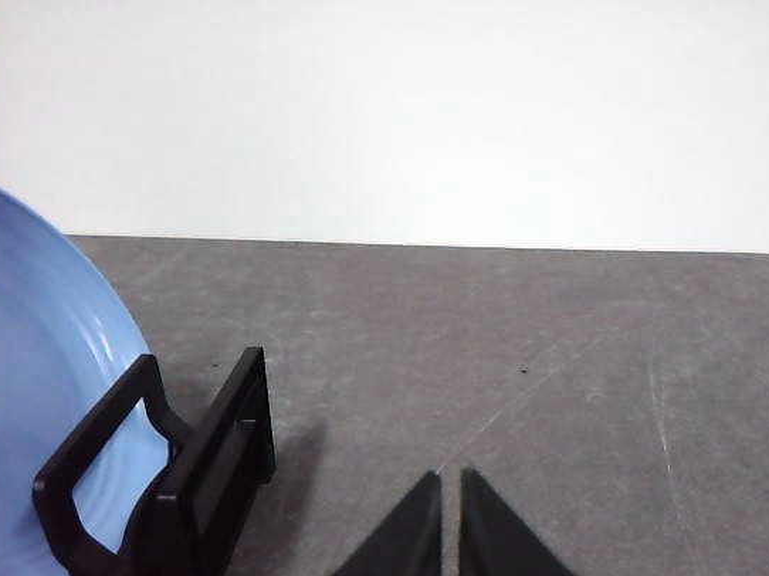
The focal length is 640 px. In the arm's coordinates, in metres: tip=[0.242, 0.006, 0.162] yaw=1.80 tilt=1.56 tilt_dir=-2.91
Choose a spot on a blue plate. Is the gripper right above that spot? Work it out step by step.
Blue plate: at (41, 413)
Where the gripper would land: below the picture
Offset right in the picture ≈ -0.198 m
Offset up in the picture ≈ 0.168 m
Picture right, in the arm's axes = (cos(yaw), sin(yaw)) = (cos(1.80), sin(1.80)) = (-0.227, 0.974)
Picture up, in the arm's axes = (-sin(yaw), cos(yaw)) = (-0.974, -0.227)
Move = offset right × picture right + offset up × picture up = -0.198 × (-0.227, 0.974) + 0.168 × (-0.974, -0.227) = (-0.119, -0.231) m
Target = tip + move = (0.242, 0.006) + (-0.119, -0.231) = (0.123, -0.225) m
Length of the move = √((-0.119)² + (-0.231)²) = 0.260 m
Lined up (within 0.02 m)? 0.260 ≥ 0.02, so no
